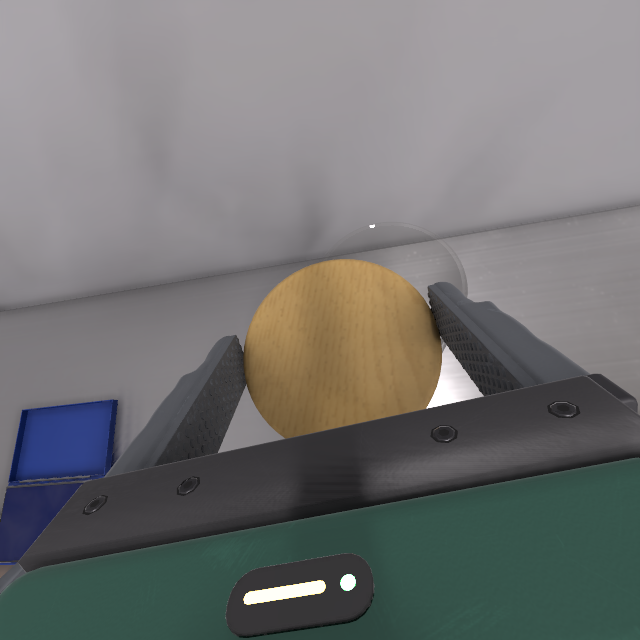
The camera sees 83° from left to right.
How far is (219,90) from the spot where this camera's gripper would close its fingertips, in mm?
149

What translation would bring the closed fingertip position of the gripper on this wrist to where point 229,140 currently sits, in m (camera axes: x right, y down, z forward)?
(-0.066, -0.123, 0.047)

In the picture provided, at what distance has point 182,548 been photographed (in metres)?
0.057

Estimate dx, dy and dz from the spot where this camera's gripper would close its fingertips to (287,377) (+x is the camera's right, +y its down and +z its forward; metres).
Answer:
(-0.024, 0.023, -0.008)

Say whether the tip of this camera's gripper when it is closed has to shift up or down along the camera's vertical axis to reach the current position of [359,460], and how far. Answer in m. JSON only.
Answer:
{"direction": "down", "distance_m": 0.019}

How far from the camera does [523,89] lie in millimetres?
214

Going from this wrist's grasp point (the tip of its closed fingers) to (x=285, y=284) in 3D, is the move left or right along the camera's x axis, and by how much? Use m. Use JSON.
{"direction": "left", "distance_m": 0.026}

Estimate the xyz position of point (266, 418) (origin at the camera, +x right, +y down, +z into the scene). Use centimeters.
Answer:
(-2.6, 4.8, 17.3)

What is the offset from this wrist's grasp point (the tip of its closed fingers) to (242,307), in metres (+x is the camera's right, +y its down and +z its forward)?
(-0.090, -0.019, 0.196)

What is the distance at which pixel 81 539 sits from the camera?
0.215 ft

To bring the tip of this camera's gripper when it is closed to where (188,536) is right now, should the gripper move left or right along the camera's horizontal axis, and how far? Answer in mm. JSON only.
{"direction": "left", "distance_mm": 30}

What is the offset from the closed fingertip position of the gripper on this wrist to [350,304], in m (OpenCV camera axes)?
(0.008, -0.014, -0.003)

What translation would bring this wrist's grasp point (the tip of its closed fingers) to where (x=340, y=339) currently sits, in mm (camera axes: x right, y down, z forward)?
(3, 4, -8)

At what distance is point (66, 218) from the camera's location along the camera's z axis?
0.962ft

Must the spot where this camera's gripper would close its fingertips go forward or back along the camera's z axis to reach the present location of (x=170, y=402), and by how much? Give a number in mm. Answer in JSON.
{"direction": "back", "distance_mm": 54}

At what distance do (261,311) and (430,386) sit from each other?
0.305 ft

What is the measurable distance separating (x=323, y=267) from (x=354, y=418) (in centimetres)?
8.0

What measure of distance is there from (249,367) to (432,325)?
0.305 ft

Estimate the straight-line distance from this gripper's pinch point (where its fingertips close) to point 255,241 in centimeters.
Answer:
19.5

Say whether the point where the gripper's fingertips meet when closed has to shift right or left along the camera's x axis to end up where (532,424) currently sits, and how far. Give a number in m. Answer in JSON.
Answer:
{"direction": "right", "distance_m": 0.029}
